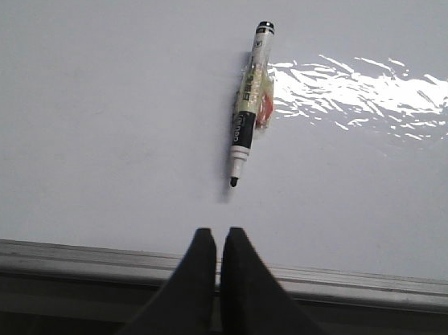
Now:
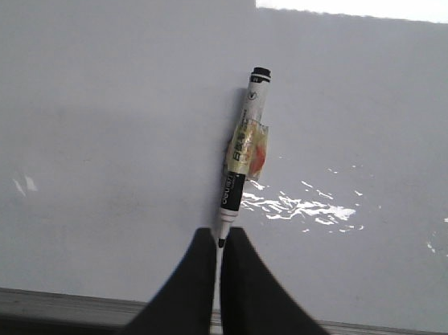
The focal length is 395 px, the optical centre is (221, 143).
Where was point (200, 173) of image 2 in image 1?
[210, 124]
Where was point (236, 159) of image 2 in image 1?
[246, 99]
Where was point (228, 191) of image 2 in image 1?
[238, 129]
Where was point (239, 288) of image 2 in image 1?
on the gripper
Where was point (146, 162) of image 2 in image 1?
[157, 115]
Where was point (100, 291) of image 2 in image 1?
[105, 241]
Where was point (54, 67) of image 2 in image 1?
[71, 32]
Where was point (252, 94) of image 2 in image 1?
[259, 42]
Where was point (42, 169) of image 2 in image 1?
[52, 120]
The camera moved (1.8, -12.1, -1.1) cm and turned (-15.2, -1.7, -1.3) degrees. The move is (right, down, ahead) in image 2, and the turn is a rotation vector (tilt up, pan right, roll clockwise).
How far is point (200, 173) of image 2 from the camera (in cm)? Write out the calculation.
Same point in image 1: (210, 124)
Lens distortion: small
Corrected for the turn = (210, 124) rotated by (15.2, 1.7, 1.3) degrees = (223, 15)
Parallax in y = 15 - 173 = -158 px
Pixels from centre = 15 - 143 = -128 px
Depth = (focal length * move down - pixels from centre * move ahead) / parallax = (395 * (-12.1) - (-128) * (-1.1)) / (-158) = (-4779.5 - 140.8) / (-158) = -4920.3 / (-158) = 31.1 cm
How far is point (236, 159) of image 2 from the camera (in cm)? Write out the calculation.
Same point in image 1: (246, 99)
Lens distortion: small
Corrected for the turn = (246, 99) rotated by (15.2, 1.7, 1.3) degrees = (262, -13)
Parallax in y = -13 - 159 = -172 px
Pixels from centre = -13 - 143 = -156 px
Depth = (focal length * move down - pixels from centre * move ahead) / parallax = (395 * (-12.1) - (-156) * (-1.1)) / (-172) = (-4779.5 - 171.6) / (-172) = -4951.1 / (-172) = 28.8 cm
